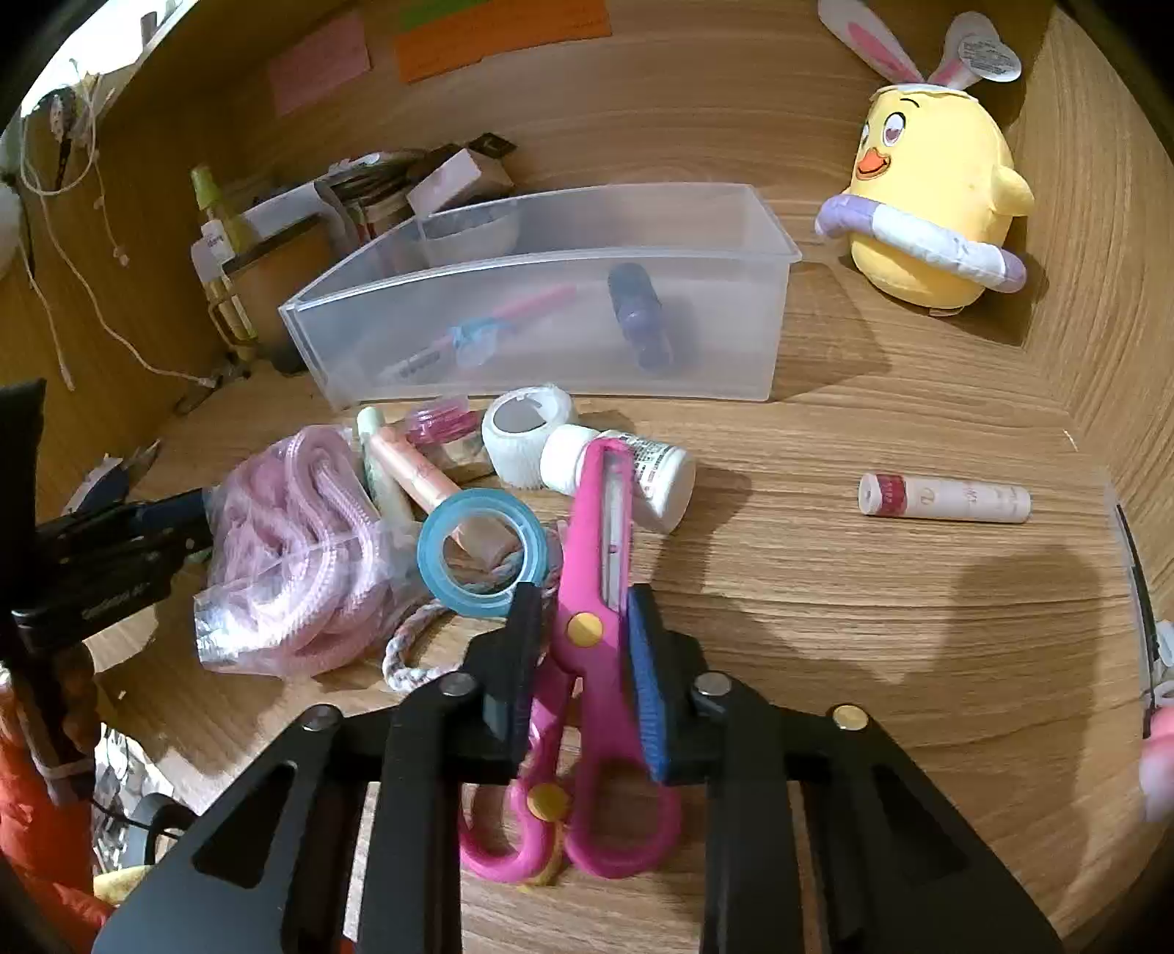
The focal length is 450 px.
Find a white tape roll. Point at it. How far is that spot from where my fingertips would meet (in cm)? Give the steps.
Where the fingertips would meet: pixel (582, 612), depth ≈ 12.9 cm
White tape roll: pixel (519, 422), depth ≈ 18.1 cm
Forward = object depth - fingertip depth = 18.1 - 12.9 = 5.2 cm
Right of the fingertips ≈ -2.5 cm
Down from the fingertips ≈ -6.3 cm
Total distance = √(forward² + right² + down²) = √(5.2² + (-2.5)² + (-6.3)²) = 8.5 cm
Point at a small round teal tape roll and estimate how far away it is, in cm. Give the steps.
Location: (475, 501)
Edges: (435, 596), (527, 507)
Apparent size = √((527 - 435)² + (596 - 507)²) = 128 px
Actual size ≈ 3.8 cm
Distance from the camera = focal length · actual size / apparent size = 450 · 3.8 / 128 = 13.4 cm
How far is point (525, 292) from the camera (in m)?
0.177
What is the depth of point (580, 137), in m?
0.320
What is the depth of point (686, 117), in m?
0.285
